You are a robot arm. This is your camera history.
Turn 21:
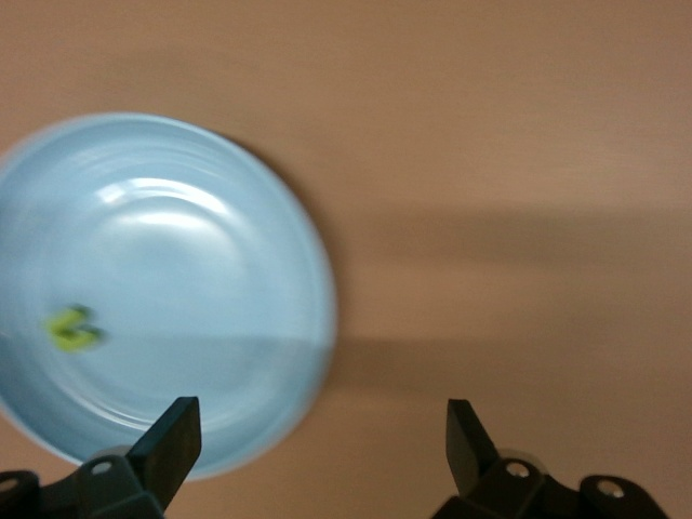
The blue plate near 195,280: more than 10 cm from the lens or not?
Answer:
Yep
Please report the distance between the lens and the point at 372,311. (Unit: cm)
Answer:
About 24.3 cm
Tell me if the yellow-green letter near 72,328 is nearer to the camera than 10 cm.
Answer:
Nope
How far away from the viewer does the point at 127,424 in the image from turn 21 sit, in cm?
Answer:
About 24.6 cm
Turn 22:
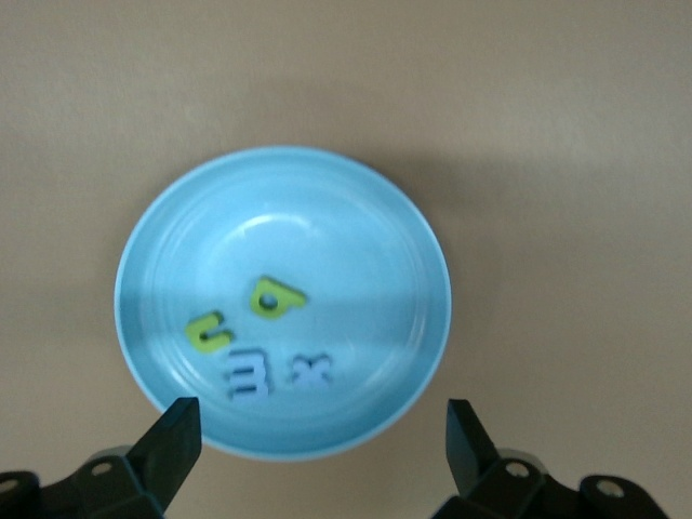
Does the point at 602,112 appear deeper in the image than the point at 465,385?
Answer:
Nope
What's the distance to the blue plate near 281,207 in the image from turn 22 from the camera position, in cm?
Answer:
About 25.4 cm
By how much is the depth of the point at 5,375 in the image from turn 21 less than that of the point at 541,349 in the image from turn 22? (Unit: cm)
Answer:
7.2 cm
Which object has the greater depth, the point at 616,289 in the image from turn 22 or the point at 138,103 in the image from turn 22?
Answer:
The point at 616,289 in the image from turn 22
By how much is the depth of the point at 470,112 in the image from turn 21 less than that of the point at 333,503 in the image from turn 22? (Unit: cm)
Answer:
9.4 cm
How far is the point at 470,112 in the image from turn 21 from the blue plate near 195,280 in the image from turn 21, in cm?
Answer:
About 17.9 cm
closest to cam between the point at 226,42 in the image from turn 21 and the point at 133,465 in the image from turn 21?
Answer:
The point at 133,465 in the image from turn 21
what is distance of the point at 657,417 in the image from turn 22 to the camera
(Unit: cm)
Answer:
About 33.3 cm
